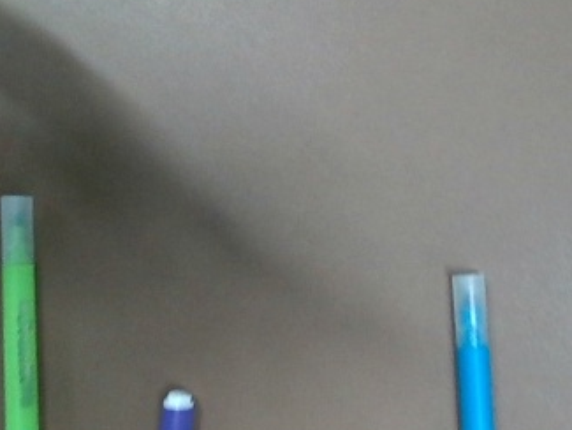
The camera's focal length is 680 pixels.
<question>Is the gap between the camera and the point at (162, 316) smaller than 20 cm? Yes or no?</question>
<answer>no</answer>
<question>How much distance lies between the point at (37, 104) and the blue marker at (474, 415), point to point, in cm?</question>
<answer>That's roughly 27.2 cm.</answer>
<question>i need the depth for the point at (286, 266)
(in cm)</question>
<answer>Around 34.4 cm.</answer>
<question>distance camera the blue marker at (474, 415)
(in cm)</question>
<answer>Roughly 31.1 cm.</answer>
